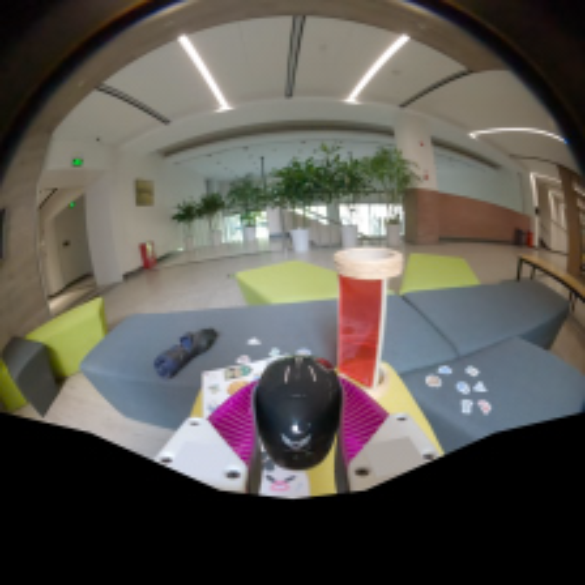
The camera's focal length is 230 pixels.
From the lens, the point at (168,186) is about 17 ft away.
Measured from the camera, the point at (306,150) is 20 ft away.
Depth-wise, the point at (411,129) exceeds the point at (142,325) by 8 ft.
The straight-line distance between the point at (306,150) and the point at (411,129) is 12 ft.
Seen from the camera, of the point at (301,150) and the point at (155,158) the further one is the point at (301,150).
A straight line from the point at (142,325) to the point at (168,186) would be 20 ft long.
